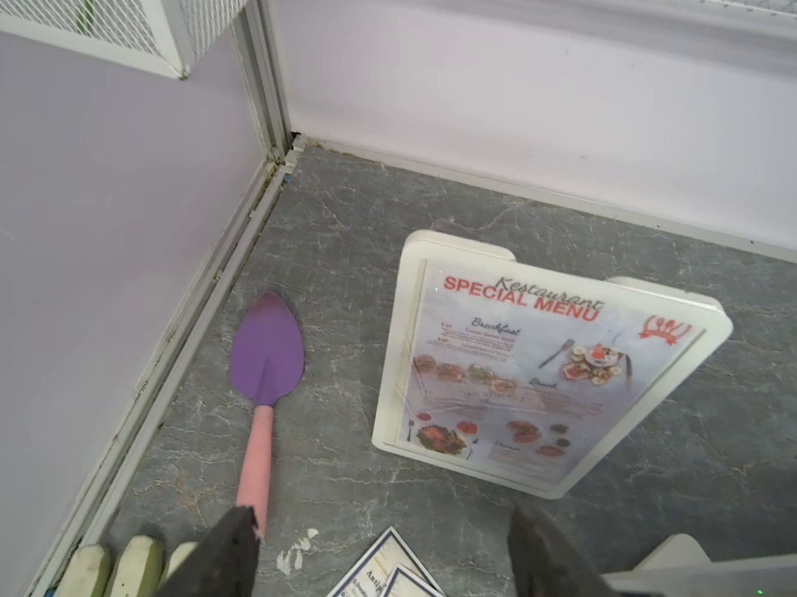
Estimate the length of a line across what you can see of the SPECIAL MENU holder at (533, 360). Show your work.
True size ≈ 16.7 cm
Opposite edges: (387, 340), (656, 404)
Apparent size = √((656 − 387)² + (404 − 340)²) = 277 px
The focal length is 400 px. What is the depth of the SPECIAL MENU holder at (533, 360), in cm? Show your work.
Distance = focal length × true size / apparent size = 400 × 16.7 / 277 = 24.1 cm
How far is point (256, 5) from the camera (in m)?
0.438
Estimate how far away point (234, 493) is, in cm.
34.5
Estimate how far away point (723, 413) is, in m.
0.386
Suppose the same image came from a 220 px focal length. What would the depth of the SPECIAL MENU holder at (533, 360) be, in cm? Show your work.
Distance = focal length × true size / apparent size = 220 × 16.7 / 277 = 13.3 cm
